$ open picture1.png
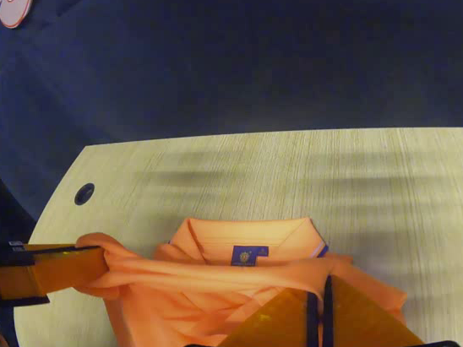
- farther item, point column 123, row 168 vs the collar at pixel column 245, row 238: Point column 123, row 168.
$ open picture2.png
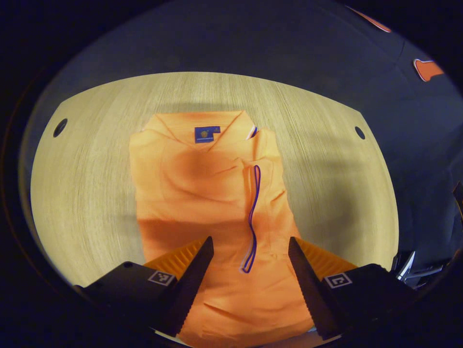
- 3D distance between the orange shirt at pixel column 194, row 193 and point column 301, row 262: 0.146 m.
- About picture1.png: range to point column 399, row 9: 0.192 m.
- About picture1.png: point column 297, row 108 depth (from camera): 0.358 m.
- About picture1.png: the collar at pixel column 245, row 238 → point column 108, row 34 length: 0.357 m.
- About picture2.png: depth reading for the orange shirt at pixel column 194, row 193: 0.188 m.
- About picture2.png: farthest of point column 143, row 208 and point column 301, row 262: Point column 143, row 208.
